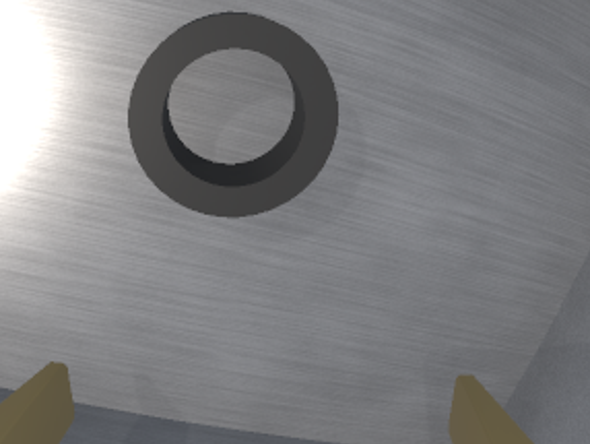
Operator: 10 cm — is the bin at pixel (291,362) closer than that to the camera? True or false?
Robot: False
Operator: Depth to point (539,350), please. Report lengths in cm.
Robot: I'd say 19.1 cm.
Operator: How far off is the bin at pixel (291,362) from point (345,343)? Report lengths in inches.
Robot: Looks like 0.7 in.
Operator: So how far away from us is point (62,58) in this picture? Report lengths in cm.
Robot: Approximately 13.6 cm.
